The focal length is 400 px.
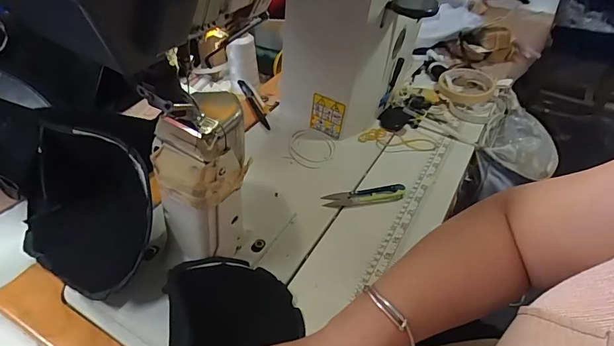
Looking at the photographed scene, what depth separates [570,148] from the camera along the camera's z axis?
1.762 m

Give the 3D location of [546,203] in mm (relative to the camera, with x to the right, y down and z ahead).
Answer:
(192, 25, 325)

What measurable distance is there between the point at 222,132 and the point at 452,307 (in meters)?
0.228

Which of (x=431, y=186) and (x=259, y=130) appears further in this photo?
(x=259, y=130)

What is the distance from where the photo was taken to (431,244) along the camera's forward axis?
35.2 cm

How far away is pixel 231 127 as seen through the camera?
1.032 ft

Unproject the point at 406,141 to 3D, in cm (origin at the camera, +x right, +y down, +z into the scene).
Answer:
(14.5, -4.6, 58.9)

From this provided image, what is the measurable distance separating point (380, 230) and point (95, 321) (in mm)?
300

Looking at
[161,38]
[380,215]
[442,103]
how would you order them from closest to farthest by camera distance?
[161,38]
[380,215]
[442,103]

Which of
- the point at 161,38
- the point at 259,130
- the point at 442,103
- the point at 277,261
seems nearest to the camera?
the point at 161,38

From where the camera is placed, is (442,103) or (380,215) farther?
(442,103)

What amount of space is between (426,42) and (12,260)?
71.9cm

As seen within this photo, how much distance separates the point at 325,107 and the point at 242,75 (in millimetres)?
176

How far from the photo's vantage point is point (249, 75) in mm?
667

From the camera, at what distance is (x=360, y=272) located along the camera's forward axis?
427 millimetres

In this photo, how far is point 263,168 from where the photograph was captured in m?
0.524

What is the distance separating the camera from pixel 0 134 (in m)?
0.448

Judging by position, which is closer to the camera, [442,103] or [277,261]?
[277,261]

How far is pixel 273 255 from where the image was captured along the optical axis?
431mm

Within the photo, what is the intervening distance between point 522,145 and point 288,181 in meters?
0.360

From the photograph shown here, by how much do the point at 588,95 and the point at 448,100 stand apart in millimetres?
1702

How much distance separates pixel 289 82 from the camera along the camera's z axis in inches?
24.86

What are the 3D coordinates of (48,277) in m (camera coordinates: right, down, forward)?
(-0.251, 0.101, 0.392)
